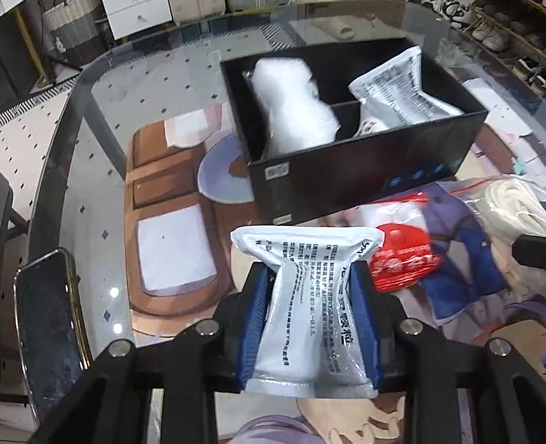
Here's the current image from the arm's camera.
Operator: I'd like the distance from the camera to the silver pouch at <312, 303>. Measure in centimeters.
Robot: 11.7cm
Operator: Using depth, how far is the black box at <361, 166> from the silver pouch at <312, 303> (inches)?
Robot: 3.8in
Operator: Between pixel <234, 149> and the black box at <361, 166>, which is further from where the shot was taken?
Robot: Pixel <234, 149>
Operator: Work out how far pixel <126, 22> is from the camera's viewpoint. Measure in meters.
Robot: 1.183m
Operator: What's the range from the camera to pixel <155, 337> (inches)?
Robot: 7.1in
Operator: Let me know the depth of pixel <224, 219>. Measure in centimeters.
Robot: 22.1cm
